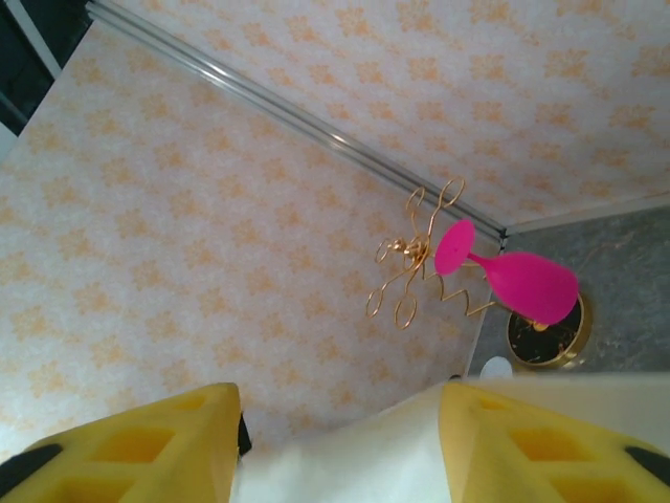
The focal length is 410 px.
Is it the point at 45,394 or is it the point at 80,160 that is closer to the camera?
the point at 45,394

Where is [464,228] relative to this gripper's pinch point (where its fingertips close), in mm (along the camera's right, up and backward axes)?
(152, 59, -407)

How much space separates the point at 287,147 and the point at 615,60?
559 mm

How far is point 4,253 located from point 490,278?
2.449 feet

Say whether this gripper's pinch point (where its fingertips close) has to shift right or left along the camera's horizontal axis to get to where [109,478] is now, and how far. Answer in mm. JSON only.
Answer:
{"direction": "left", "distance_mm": 33}

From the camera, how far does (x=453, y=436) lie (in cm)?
8.2

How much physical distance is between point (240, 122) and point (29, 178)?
370 millimetres

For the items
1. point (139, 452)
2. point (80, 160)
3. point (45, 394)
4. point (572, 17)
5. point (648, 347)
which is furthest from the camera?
point (80, 160)

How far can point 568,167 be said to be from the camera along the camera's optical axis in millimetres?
679

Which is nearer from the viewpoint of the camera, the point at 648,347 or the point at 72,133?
the point at 648,347

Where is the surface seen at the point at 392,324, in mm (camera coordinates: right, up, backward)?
(113, -163, -877)

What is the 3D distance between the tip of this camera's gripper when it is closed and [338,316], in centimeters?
75.1

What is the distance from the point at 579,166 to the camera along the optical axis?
2.184 ft

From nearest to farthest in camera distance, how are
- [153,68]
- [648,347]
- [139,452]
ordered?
[139,452], [648,347], [153,68]

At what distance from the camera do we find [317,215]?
2.763ft

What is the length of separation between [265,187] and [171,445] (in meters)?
0.770

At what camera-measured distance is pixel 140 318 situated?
2.332 feet

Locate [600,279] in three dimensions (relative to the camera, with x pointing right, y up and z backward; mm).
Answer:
(424, -51, -658)

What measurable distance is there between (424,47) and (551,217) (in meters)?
0.470

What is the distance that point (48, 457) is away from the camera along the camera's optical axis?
0.200ft

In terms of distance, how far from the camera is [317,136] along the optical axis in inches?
33.08

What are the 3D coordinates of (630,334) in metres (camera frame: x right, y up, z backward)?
(0.415, -0.123, -0.576)

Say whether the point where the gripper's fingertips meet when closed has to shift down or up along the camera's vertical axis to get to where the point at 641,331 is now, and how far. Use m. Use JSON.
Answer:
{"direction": "down", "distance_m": 0.081}

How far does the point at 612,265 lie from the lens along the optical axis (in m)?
0.647

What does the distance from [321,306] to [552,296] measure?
442 millimetres

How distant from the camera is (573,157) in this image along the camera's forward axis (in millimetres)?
654

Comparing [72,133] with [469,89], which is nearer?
[469,89]
